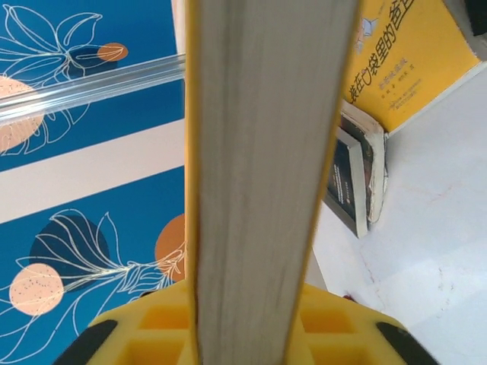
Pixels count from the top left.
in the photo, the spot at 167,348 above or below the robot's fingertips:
Below.
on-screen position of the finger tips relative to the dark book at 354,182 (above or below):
Below.
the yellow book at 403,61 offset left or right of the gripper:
4.9 inches to the right.
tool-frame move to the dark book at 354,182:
4.7 inches to the right / 3.0 inches down / 8.8 inches forward.
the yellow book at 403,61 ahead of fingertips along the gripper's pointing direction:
7.2 inches.
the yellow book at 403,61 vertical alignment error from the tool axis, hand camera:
2.1 inches up.
